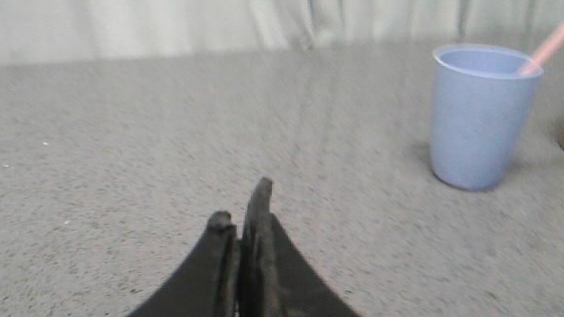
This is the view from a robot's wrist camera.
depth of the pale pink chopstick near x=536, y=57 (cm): 39.1
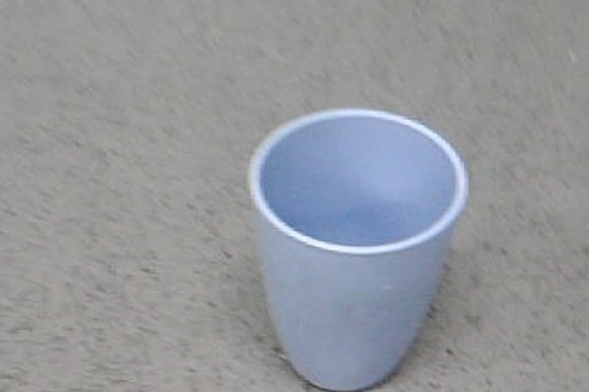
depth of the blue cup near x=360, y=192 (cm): 35.3
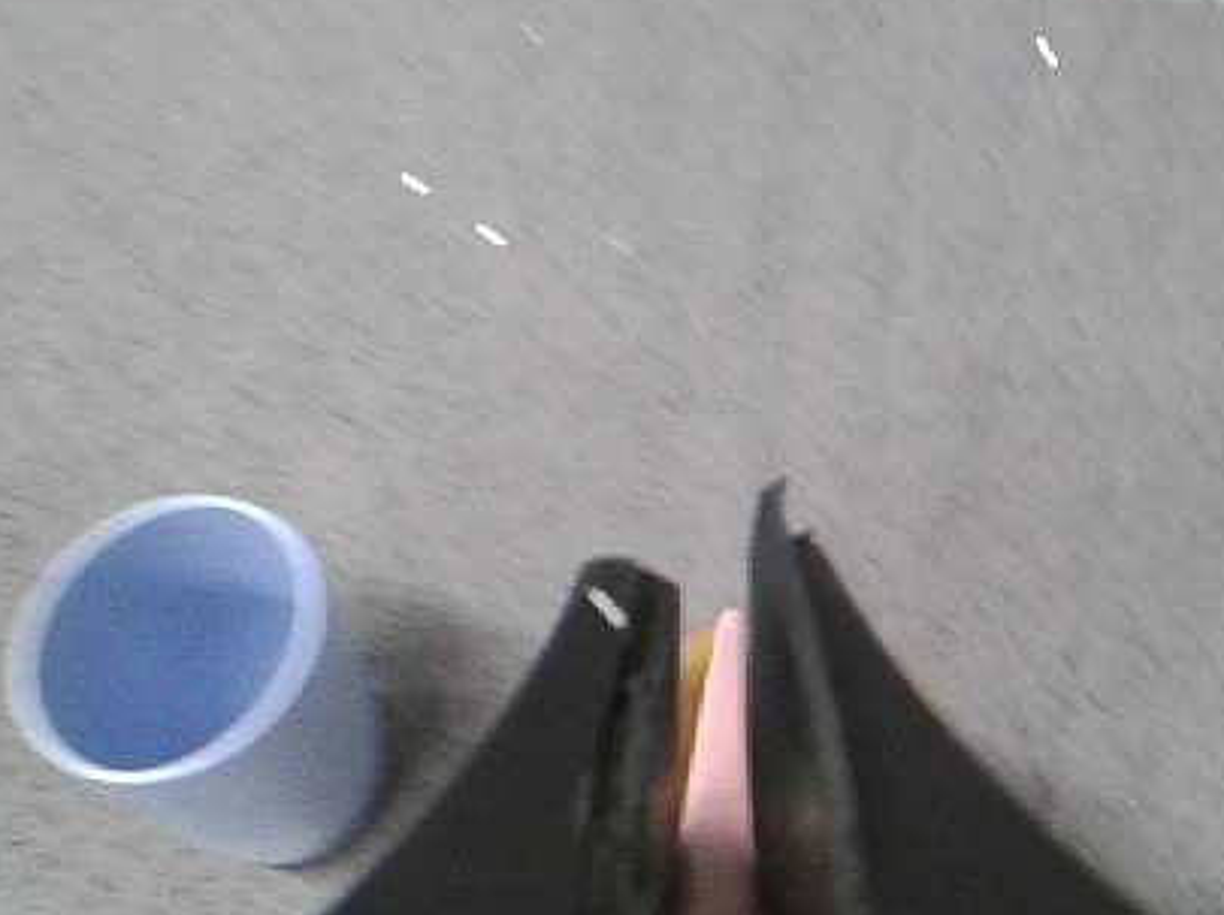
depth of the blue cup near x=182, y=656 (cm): 43.6
